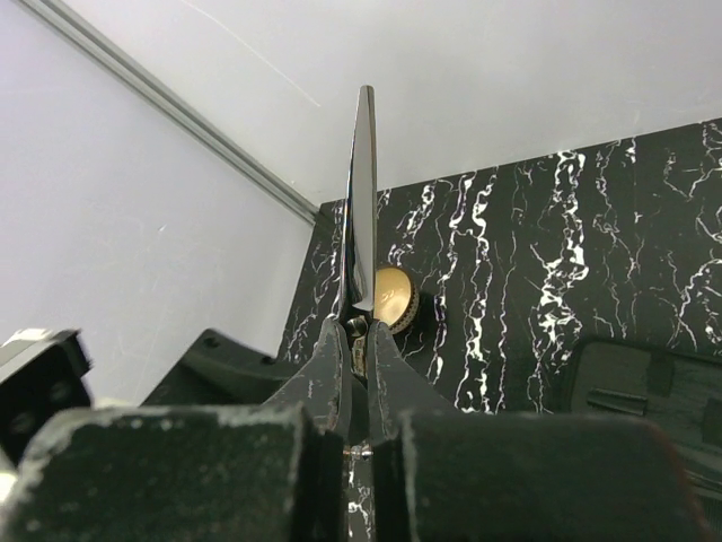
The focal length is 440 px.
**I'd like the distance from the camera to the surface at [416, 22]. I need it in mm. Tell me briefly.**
Relative to the camera, the surface at [416, 22] sits at a depth of 519 millimetres.

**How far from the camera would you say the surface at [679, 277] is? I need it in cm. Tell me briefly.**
The surface at [679, 277] appears at a camera distance of 50.2 centimetres.

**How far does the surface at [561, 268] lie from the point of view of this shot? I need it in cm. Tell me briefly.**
The surface at [561, 268] is at a depth of 59.0 centimetres.

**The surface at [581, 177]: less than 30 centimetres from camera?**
No.

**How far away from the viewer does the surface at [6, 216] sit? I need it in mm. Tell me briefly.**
The surface at [6, 216] appears at a camera distance of 562 millimetres.

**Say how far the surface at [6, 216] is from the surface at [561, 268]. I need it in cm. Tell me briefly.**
The distance of the surface at [6, 216] from the surface at [561, 268] is about 72.8 centimetres.

